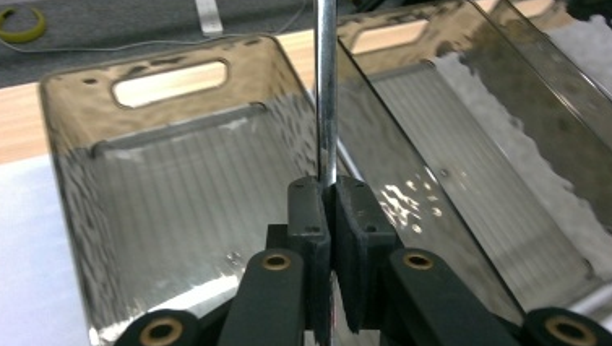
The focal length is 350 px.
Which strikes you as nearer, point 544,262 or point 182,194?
point 182,194

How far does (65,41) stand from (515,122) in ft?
4.430

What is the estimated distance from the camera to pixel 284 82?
263 mm

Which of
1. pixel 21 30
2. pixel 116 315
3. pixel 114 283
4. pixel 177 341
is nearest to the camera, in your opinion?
pixel 177 341

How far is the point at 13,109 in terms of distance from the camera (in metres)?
0.291

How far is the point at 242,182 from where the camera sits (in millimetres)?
280

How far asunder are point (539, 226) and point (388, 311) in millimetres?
306

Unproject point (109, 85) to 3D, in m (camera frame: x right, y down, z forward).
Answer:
(-0.133, -0.059, 0.236)

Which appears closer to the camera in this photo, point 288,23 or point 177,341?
point 177,341

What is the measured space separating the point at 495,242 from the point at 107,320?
0.286 meters

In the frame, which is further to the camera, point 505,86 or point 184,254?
point 505,86

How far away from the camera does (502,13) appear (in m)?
0.351

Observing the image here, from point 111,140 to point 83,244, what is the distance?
0.413ft

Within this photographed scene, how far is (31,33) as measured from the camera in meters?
1.124

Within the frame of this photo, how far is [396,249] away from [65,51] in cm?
139.6

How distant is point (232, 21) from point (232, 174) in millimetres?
1231

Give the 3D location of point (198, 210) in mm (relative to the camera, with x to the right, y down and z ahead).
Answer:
(-81, 28, 262)

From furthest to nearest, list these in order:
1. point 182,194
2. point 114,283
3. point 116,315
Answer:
1. point 182,194
2. point 114,283
3. point 116,315

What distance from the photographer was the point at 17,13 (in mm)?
1171

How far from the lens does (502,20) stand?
35.1 centimetres

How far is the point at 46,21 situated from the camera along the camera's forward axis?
1179 mm

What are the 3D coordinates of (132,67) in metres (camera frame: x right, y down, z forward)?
(-0.115, -0.069, 0.230)

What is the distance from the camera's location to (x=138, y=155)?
10.83 inches
